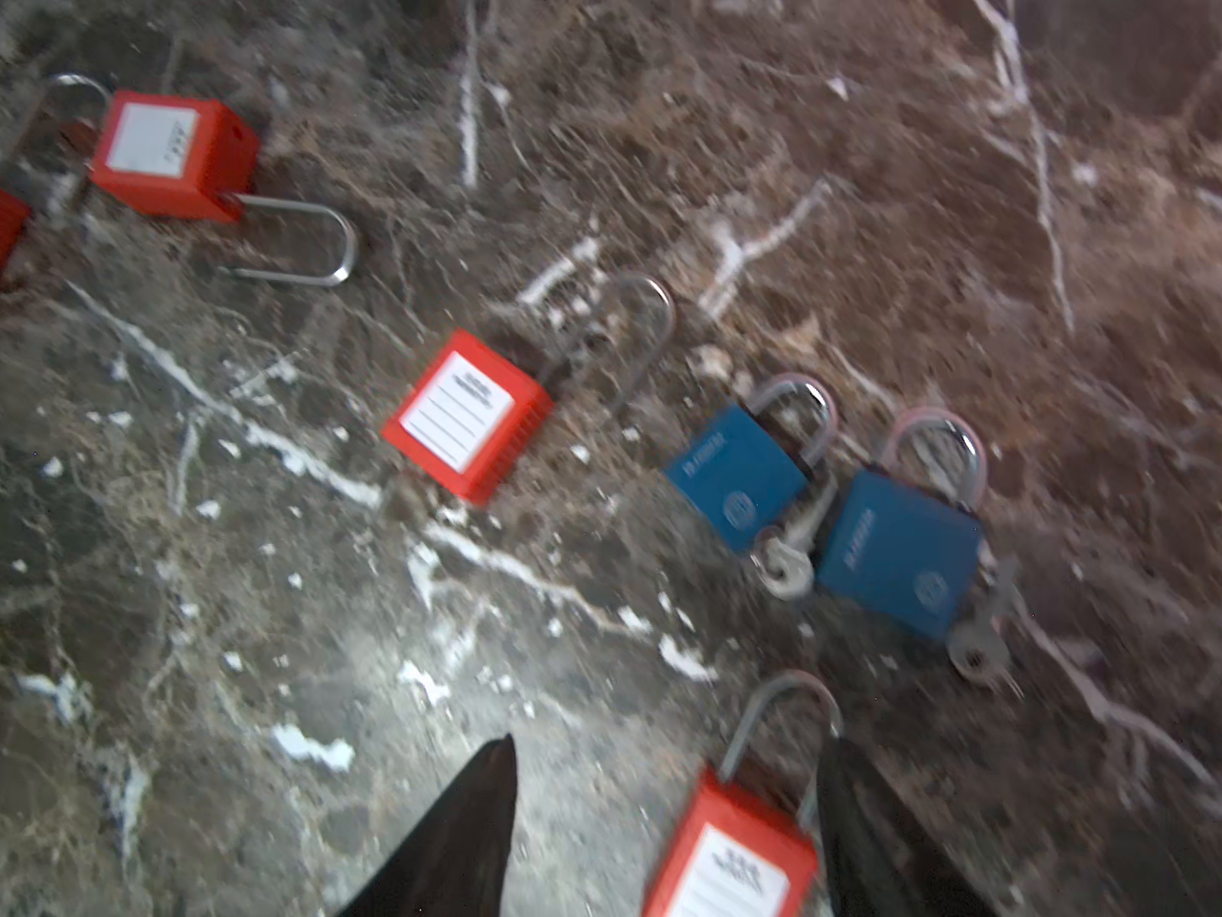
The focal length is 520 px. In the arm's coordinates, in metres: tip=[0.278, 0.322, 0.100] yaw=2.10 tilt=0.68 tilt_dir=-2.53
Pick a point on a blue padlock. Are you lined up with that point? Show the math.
Blue padlock: pixel (738, 474)
Going straight down, the gripper lands at: (676, 683)
Error right in the image ≈ 0.023 m
Error up in the image ≈ 0.064 m
Image right, in the arm's axes = (cos(yaw), sin(yaw)) = (cos(2.10), sin(2.10)) = (-0.505, 0.863)
Image up, in the arm's axes = (-sin(yaw), cos(yaw)) = (-0.863, -0.505)
Move = error right × image right + error up × image up = 0.023 × (-0.505, 0.863) + 0.064 × (-0.863, -0.505) = (-0.067, -0.012) m
New position = tip + move = (0.278, 0.322) + (-0.067, -0.012) = (0.211, 0.310) m
Distance to move = √((-0.067)² + (-0.012)²) = 0.068 m
Lined up (within 0.02 m)? 0.068 ≥ 0.02, so no
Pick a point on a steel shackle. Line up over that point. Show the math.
Steel shackle: pixel (789, 382)
Going straight down, the gripper lands at: (676, 683)
Error right in the image ≈ 0.042 m
Error up in the image ≈ 0.097 m
Image right, in the arm's axes = (cos(yaw), sin(yaw)) = (cos(2.10), sin(2.10)) = (-0.505, 0.863)
Image up, in the arm's axes = (-sin(yaw), cos(yaw)) = (-0.863, -0.505)
Move = error right × image right + error up × image up = 0.042 × (-0.505, 0.863) + 0.097 × (-0.863, -0.505) = (-0.105, -0.013) m
New position = tip + move = (0.278, 0.322) + (-0.105, -0.013) = (0.173, 0.309) m
Distance to move = √((-0.105)² + (-0.013)²) = 0.106 m
Lined up to begin with (within 0.02 m)? 0.106 ≥ 0.02, so no
